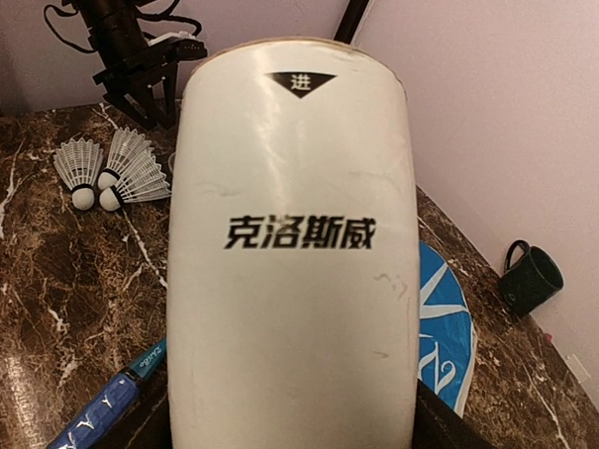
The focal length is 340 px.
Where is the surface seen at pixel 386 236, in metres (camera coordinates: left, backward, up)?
(-0.017, -0.066, -0.002)

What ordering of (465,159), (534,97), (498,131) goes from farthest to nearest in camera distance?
1. (465,159)
2. (498,131)
3. (534,97)

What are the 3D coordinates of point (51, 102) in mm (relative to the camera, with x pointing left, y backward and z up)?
(431, -456, 215)

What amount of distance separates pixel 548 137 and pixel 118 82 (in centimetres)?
63.4

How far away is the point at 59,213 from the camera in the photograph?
1.035 ft

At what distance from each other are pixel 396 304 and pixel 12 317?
325 mm

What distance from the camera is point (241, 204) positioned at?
0.199 ft

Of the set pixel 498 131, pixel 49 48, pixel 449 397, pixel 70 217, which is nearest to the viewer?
pixel 449 397

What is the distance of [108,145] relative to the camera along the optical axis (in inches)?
16.50

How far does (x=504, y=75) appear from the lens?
1.593 feet

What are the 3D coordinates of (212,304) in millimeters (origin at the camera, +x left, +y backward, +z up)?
(16, -61, -15)

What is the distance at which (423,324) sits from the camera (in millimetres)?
372

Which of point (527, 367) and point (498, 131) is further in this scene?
point (498, 131)

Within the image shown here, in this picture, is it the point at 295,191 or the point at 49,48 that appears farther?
the point at 49,48

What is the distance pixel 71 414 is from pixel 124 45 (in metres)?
0.361

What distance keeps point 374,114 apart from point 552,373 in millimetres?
585

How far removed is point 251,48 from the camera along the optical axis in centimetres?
6.3

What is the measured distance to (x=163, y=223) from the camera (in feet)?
1.198

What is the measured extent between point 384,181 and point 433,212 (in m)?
0.572

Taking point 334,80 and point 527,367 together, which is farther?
point 527,367

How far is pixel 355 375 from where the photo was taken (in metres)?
0.060

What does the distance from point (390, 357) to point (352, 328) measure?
0.012 meters

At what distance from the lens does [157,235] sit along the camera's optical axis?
0.350 metres
